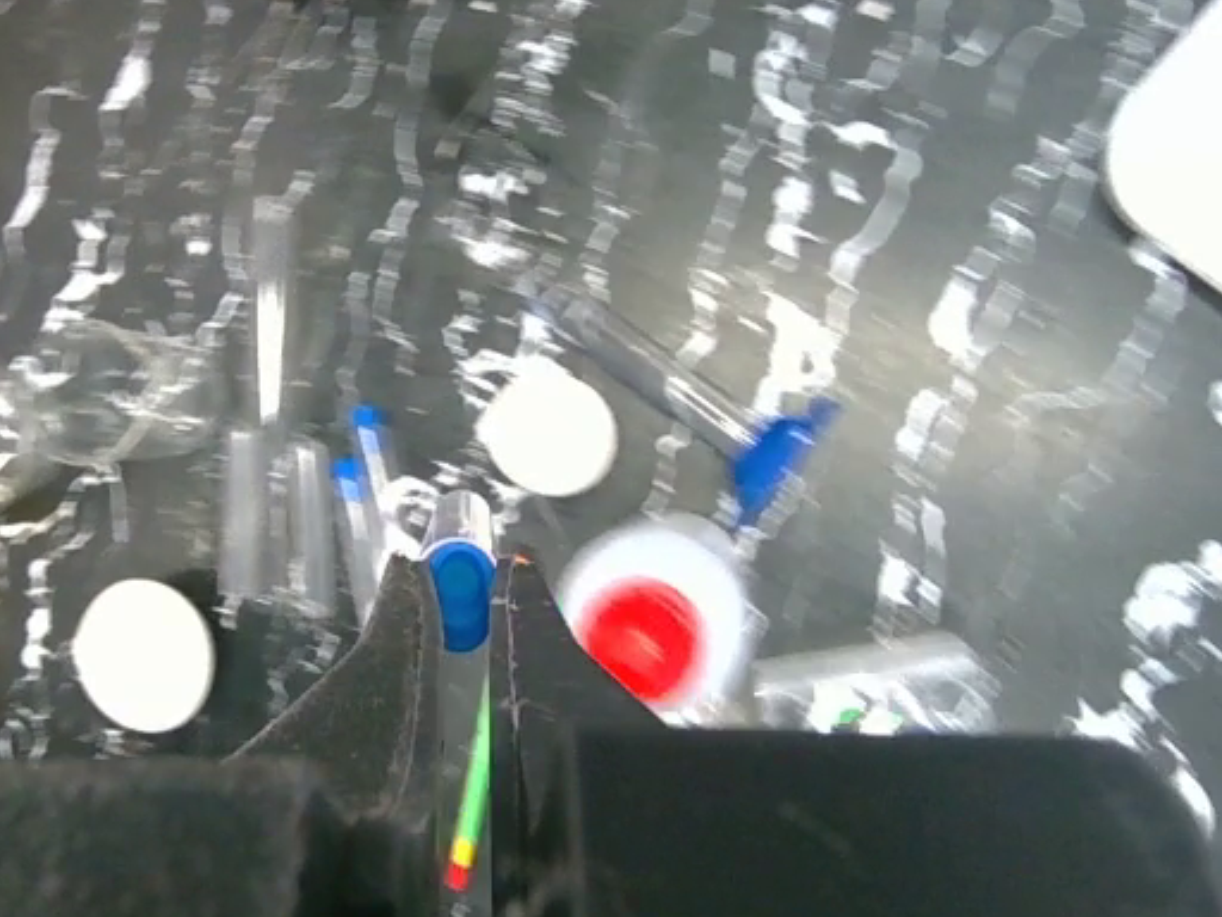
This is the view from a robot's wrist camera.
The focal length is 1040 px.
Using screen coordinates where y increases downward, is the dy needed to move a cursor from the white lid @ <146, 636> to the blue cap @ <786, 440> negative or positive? Negative.
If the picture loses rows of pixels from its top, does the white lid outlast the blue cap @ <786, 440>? Yes.
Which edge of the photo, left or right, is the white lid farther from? Right.
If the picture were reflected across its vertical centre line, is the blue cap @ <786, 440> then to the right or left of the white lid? Left.
